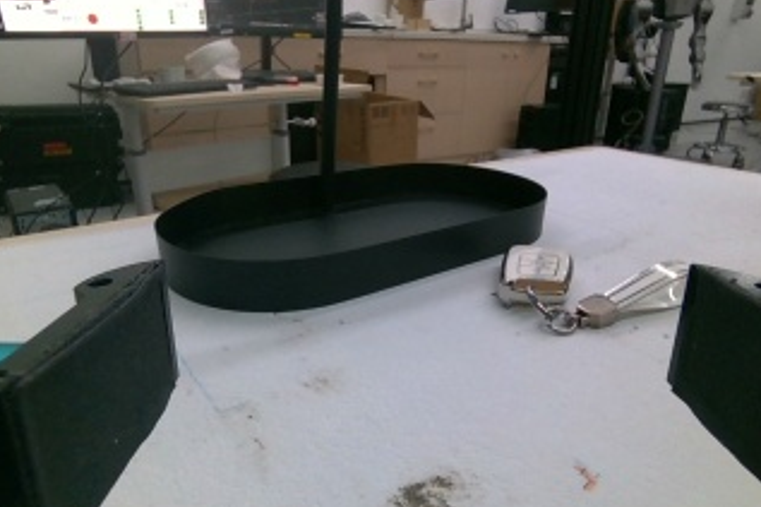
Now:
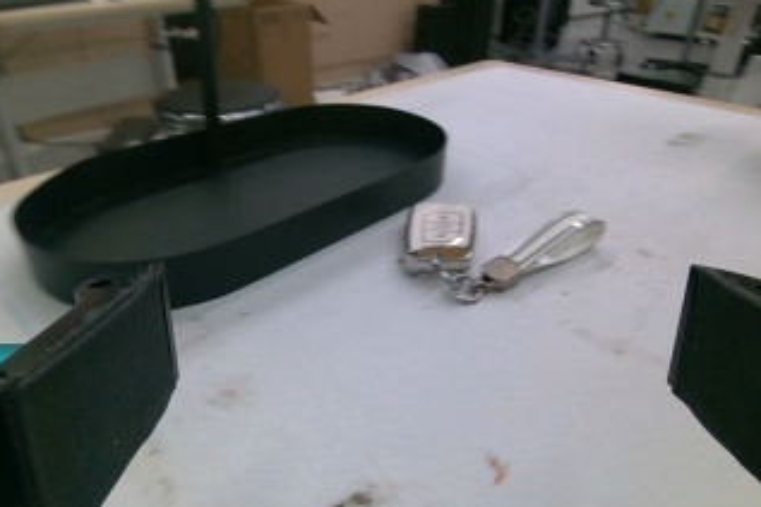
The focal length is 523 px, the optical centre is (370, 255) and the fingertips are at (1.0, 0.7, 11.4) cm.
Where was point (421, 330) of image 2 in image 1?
[512, 351]
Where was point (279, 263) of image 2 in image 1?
[378, 285]
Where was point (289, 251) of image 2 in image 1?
[387, 276]
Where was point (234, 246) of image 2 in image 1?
[338, 259]
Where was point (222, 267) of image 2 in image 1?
[323, 282]
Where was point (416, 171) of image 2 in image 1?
[513, 219]
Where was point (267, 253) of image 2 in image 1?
[367, 275]
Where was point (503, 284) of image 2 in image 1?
[599, 320]
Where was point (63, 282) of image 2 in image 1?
[188, 281]
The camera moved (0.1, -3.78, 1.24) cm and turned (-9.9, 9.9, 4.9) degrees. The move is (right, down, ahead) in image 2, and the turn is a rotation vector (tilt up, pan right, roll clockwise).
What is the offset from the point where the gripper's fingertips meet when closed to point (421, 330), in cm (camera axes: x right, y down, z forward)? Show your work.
Same point in image 1: (512, 351)
Lens distortion: small
With the camera's turn undone = (512, 351) rotated by (9.9, -9.9, -4.9) degrees = (420, 250)
Parallax in y = 250 − 330 = -80 px
Pixels from centre = 250 − 255 = -5 px
Depth = (focal length × move down − pixels from centre × move ahead) / parallax = (523 × (-3.78) − (-5) × 1.24) / (-80) = (-1976.94 − (-6.2)) / (-80) = -1970.74 / (-80) = 24.6 cm
Right of the camera = (x − centre x) × depth / focal length = (421 − 370) × 24.6 / 523 = 2.4 cm
Down from the camera = (y − centre y) × depth / focal length = (330 − 255) × 24.6 / 523 = 3.5 cm
From the fingertips = (right, down, depth) − fingertips = (2.4, 3.5, 24.6) − (1.0, 0.7, 11.4) = (1.4, 2.8, 13.2) cm
Would the fingertips close on that exact spot? no
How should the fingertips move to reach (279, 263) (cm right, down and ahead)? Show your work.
Same point in image 1: (378, 285)
Lens distortion: small
With the camera's turn undone = (378, 285) rotated by (9.9, -9.9, -4.9) degrees = (285, 197)
Parallax in y = 197 − 263 = -66 px
Pixels from centre = 197 − 255 = -58 px
Depth = (focal length × move down − pixels from centre × move ahead) / parallax = (523 × (-3.78) − (-58) × 1.24) / (-66) = (-1976.94 − (-71.92)) / (-66) = -1905.02 / (-66) = 28.9 cm
Right of the camera = (x − centre x) × depth / focal length = (279 − 370) × 28.9 / 523 = -5.0 cm
Down from the camera = (y − centre y) × depth / focal length = (263 − 255) × 28.9 / 523 = 0.4 cm
From the fingertips = (right, down, depth) − fingertips = (-5.0, 0.4, 28.9) − (1.0, 0.7, 11.4) = (-6.0, -0.3, 17.5) cm
Would the fingertips close on that exact spot? no
